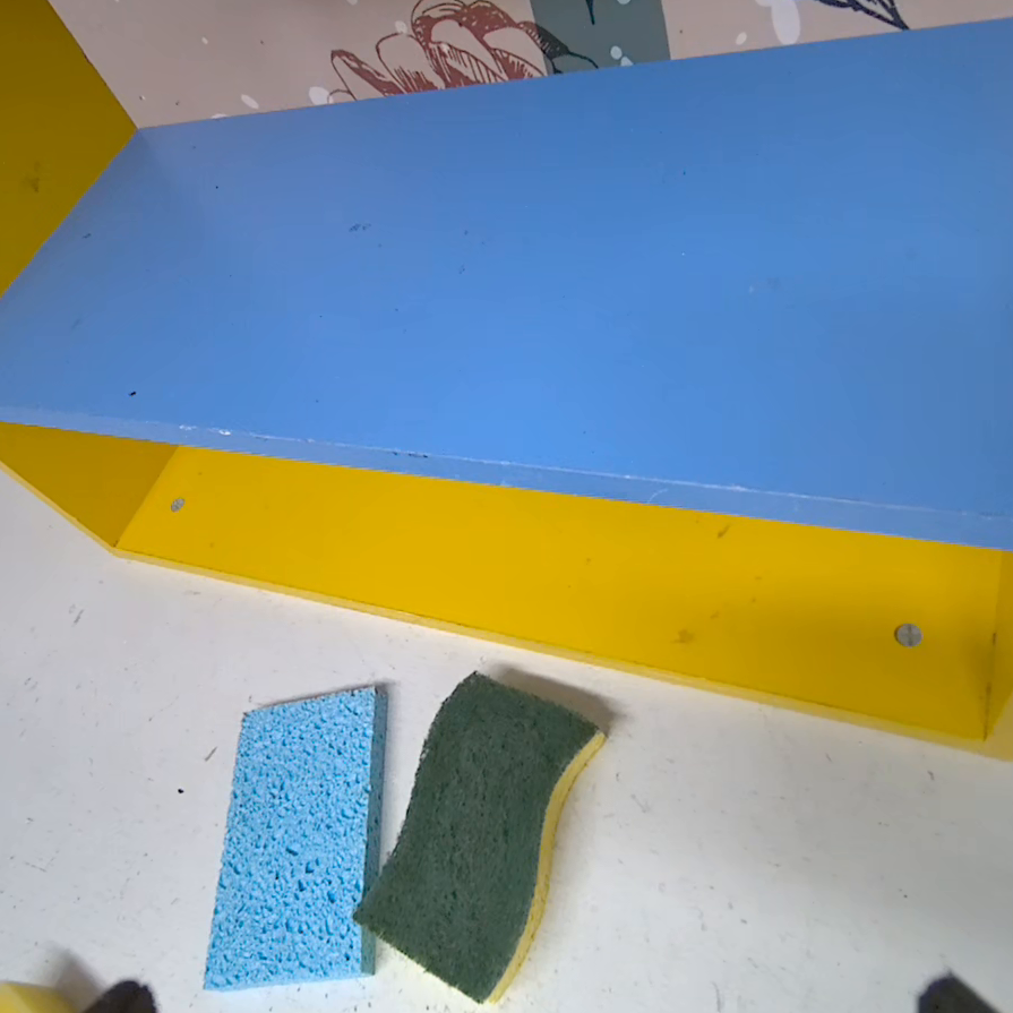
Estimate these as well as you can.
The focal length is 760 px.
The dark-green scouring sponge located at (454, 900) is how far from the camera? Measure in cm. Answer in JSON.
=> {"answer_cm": 30.3}
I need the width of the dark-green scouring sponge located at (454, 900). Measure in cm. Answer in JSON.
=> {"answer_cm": 6.6}
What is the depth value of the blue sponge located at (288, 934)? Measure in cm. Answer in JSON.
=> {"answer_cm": 32.5}
